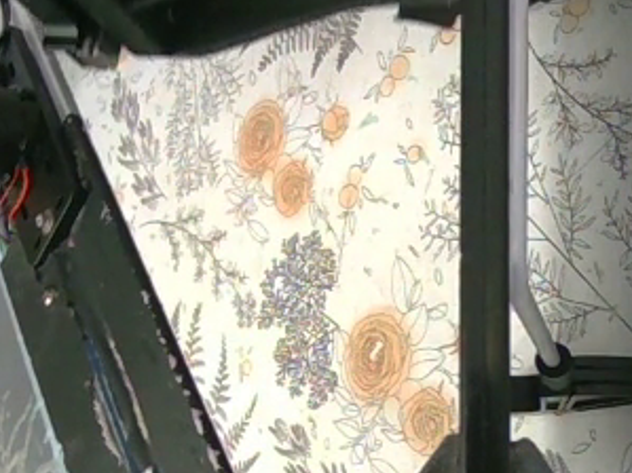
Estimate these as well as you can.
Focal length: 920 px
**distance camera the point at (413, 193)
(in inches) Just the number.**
15.4

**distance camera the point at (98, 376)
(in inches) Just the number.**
22.1

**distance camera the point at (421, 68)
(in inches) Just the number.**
15.8

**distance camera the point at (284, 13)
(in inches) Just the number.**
9.9

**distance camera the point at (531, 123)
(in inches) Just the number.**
13.7

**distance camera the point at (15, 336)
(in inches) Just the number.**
25.8

